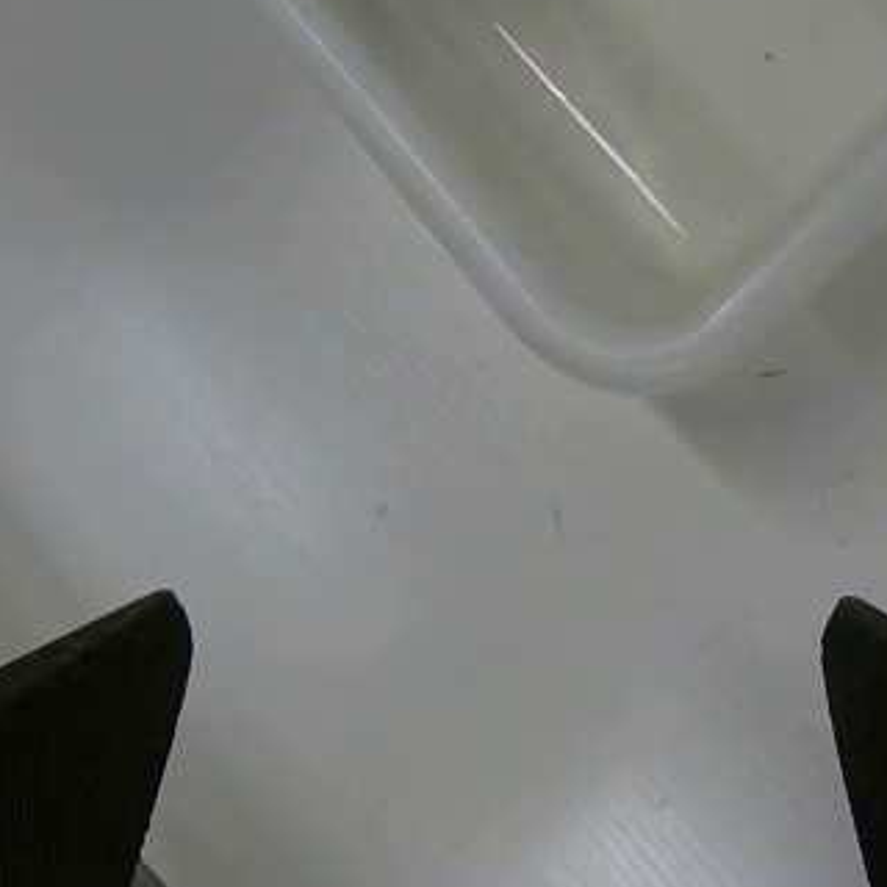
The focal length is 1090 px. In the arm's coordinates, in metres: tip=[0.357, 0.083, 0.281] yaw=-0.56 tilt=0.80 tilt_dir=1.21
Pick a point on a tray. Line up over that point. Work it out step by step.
Tray: at (652, 101)
Where the gripper would land: (677, 471)
Error right in the picture ≈ -0.010 m
Error up in the picture ≈ 0.134 m
Picture right, in the arm's axes = (cos(yaw), sin(yaw)) = (cos(-0.56), sin(-0.56)) = (0.847, -0.531)
Picture up, in the arm's axes = (-sin(yaw), cos(yaw)) = (0.531, 0.847)
Move = error right · picture right + error up · picture up = -0.010 · (0.847, -0.531) + 0.134 · (0.531, 0.847) = (0.063, 0.119) m
Target = tip + move = (0.357, 0.083) + (0.063, 0.119) = (0.420, 0.202) m
Distance to move = √(0.063² + 0.119²) = 0.135 m
Lined up before moving (within 0.02 m)? 0.135 ≥ 0.02, so no
